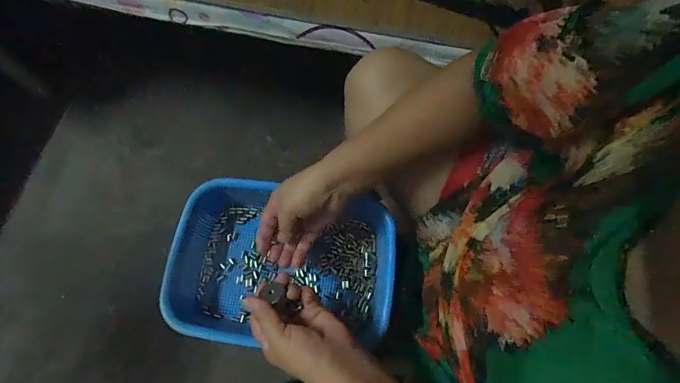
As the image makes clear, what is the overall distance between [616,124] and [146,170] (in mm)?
905

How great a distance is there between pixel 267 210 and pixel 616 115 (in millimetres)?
357

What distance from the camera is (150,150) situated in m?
0.857

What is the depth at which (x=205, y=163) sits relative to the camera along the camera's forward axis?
2.977 feet

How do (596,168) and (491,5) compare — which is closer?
(596,168)

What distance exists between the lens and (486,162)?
44.7 centimetres

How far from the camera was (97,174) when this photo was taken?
0.821 m

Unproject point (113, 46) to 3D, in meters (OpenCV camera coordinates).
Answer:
(-0.483, -0.310, 0.754)

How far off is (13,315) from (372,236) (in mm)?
786

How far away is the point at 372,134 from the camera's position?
433mm

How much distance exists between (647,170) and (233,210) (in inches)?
19.01

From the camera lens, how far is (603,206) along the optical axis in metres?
0.233

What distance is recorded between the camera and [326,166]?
0.400 meters

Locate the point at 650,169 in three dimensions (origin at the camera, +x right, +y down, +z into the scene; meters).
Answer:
(0.188, -0.014, 0.214)

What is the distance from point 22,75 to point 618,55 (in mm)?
1013

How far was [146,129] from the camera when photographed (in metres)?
0.845

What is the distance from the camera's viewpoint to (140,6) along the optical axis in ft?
1.821

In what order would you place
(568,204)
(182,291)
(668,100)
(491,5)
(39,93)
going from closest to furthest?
(668,100) → (568,204) → (182,291) → (491,5) → (39,93)

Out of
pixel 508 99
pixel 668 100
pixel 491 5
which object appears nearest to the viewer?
pixel 668 100

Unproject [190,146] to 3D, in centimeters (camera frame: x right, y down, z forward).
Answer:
(-37.6, -11.3, 88.8)

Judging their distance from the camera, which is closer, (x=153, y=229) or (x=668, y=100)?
(x=668, y=100)

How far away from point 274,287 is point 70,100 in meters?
0.724

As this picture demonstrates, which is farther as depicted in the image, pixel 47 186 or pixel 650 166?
pixel 47 186
